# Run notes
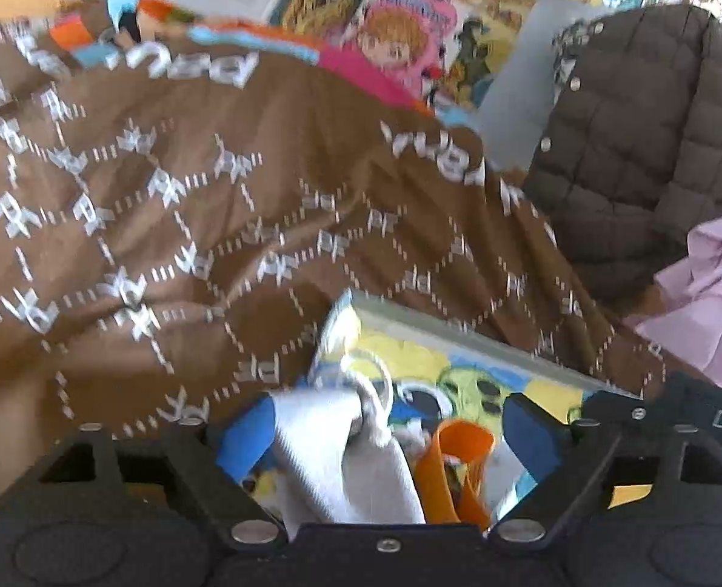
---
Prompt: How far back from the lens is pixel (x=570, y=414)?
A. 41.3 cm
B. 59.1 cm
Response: A

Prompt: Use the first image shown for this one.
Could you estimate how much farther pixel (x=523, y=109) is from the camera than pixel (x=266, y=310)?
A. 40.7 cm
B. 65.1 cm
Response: B

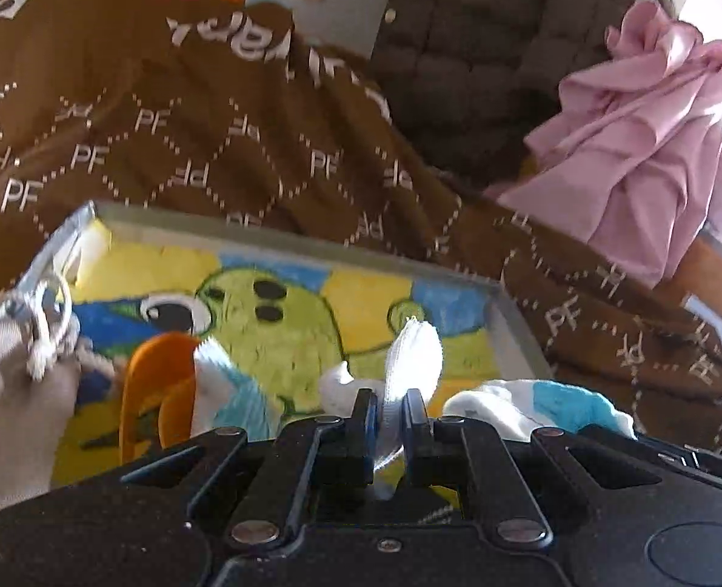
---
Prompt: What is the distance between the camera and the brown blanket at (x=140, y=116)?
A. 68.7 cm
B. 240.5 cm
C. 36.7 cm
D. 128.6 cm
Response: C

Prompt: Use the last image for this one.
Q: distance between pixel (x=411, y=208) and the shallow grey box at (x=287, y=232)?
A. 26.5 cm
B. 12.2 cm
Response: B

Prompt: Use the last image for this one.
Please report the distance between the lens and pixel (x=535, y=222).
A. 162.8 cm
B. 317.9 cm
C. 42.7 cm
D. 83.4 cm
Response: C

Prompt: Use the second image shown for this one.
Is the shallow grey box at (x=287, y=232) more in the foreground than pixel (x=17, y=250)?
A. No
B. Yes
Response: A

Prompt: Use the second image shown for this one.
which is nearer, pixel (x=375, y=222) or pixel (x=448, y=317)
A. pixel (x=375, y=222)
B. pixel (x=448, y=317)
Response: B

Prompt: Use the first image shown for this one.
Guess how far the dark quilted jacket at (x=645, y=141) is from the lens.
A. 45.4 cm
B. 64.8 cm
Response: B

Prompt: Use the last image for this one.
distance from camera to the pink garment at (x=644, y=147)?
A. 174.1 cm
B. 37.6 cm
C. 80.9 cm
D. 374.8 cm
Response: B

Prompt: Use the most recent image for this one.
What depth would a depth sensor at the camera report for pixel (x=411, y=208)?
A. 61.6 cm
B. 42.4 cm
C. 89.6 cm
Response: B

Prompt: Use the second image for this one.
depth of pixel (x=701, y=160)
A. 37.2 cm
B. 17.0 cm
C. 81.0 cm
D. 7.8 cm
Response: A

